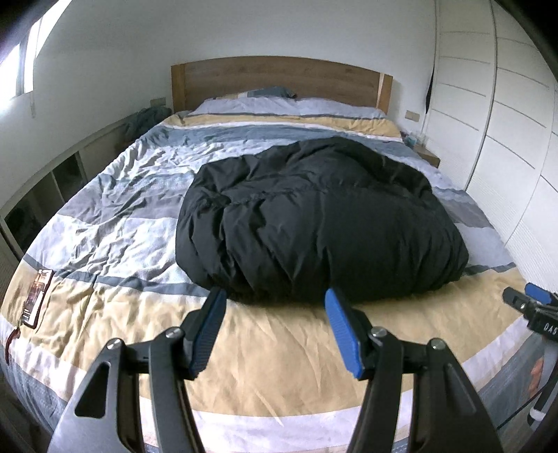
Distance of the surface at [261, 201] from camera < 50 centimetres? yes
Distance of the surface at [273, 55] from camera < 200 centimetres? yes
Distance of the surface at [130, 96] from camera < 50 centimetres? no
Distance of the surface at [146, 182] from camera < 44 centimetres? no
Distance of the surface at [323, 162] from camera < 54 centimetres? yes
